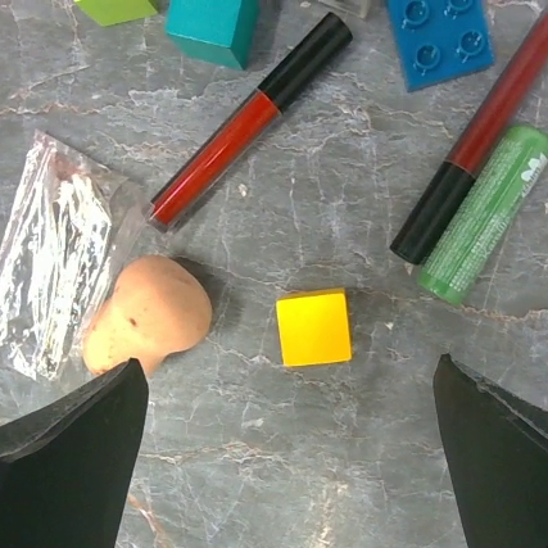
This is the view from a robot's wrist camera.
<question>How much left-right adjustment before the fingers are lined up with the blue brick near (447, 35)? Give it in cm. Leave out the unit. Positive means left.</question>
<answer>-5.7</answer>
<question>What's the depth to the yellow block? Give it in cm. Leave out the unit.</question>
<answer>20.1</answer>
<question>Relative to the gripper, how far over to the left or right is the yellow block? Give it in cm. Leave out the unit. Positive means left.</question>
<answer>-0.9</answer>
<question>does the gripper need to shift right to line up with the green tube
Write 1 for yes and 0 for no.</question>
<answer>1</answer>
<question>would 16 centimetres of forward travel leave the gripper short of the blue brick near (447, 35)
Write 1 for yes and 0 for no.</question>
<answer>0</answer>
